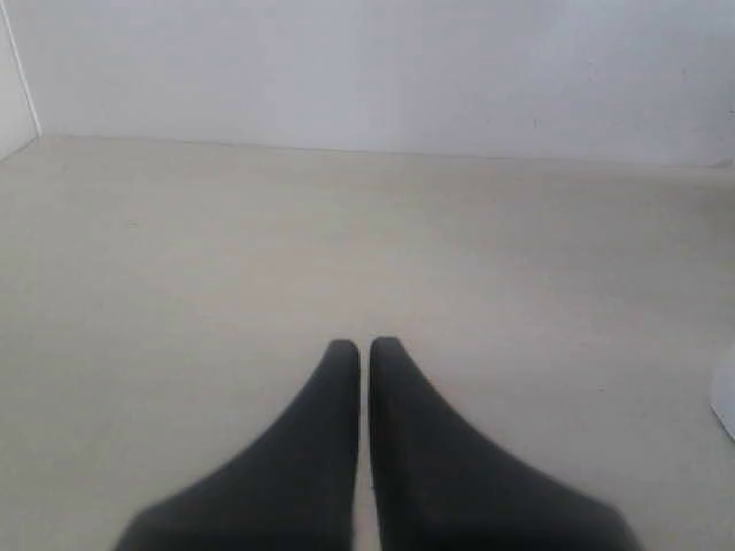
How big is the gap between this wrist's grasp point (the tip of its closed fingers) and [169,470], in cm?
18.0

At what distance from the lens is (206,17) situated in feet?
1.698

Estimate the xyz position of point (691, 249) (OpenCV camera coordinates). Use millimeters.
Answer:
(250, 0, 436)

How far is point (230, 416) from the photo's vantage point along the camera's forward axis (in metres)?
0.286

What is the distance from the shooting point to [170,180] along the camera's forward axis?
0.512 m

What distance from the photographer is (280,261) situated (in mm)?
404

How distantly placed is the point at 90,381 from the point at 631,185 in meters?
0.475

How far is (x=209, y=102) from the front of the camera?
563 millimetres

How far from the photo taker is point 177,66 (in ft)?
1.783

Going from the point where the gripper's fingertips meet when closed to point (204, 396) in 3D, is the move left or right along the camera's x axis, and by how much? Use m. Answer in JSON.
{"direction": "left", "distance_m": 0.085}

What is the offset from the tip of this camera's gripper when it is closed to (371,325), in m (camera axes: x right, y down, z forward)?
(0.002, 0.014, 0.228)

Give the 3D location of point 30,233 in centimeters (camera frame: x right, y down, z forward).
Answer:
(-25.0, -1.2, 42.7)

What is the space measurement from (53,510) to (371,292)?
208 mm

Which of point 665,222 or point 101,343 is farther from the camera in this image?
point 665,222

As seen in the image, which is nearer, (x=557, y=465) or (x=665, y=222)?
(x=557, y=465)

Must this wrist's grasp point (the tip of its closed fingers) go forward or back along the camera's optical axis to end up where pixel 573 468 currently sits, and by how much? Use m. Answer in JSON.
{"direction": "forward", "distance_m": 0.145}

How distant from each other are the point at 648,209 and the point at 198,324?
38.4 cm

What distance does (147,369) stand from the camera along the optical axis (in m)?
0.312

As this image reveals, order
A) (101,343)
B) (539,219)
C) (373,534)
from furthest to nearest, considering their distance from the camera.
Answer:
1. (539,219)
2. (101,343)
3. (373,534)

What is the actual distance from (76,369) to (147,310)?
5.6 centimetres

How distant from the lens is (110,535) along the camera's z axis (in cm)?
23.4

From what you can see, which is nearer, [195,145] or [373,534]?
[373,534]

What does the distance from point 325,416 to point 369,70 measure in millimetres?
494

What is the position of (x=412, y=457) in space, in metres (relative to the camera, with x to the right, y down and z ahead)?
(0.006, 0.026, 0.070)

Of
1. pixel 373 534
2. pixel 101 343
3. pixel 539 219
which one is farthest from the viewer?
pixel 539 219

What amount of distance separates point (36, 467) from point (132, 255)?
176mm

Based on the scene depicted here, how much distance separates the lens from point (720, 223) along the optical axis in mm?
475
